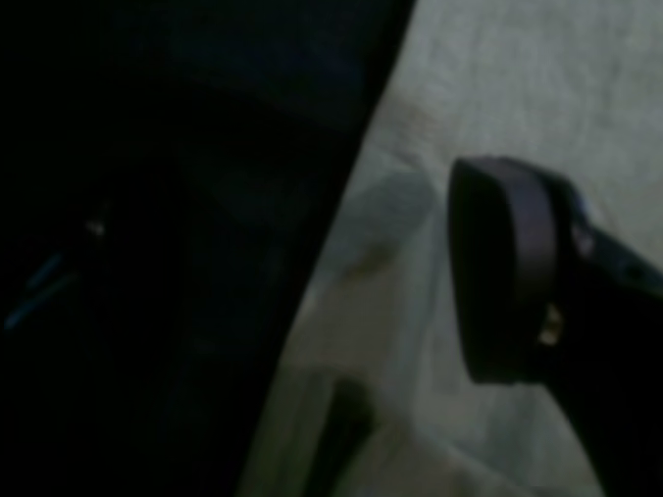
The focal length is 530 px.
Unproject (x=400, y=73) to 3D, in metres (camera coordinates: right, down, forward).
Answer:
(0.015, -0.039, 0.117)

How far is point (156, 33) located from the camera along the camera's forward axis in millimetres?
107

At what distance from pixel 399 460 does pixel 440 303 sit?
3.5cm

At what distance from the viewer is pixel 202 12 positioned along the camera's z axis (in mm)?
109

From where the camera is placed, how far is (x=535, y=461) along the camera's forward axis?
0.125m

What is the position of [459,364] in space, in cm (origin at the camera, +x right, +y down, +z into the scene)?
(2.8, 2.6, 12.1)

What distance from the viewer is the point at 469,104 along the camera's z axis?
0.395 ft

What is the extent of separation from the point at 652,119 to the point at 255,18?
99 mm

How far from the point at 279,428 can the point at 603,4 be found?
0.413ft

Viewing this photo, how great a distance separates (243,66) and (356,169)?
3.2 centimetres

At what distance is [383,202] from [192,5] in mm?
58

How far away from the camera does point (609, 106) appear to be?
12.8 cm

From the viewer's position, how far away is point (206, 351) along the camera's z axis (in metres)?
0.099

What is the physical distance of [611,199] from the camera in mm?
128

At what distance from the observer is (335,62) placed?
114 millimetres

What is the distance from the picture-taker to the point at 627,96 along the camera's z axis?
0.424ft

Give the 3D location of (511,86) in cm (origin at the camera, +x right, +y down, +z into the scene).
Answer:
(4.2, -3.8, 12.3)

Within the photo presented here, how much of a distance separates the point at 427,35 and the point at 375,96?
0.062 ft
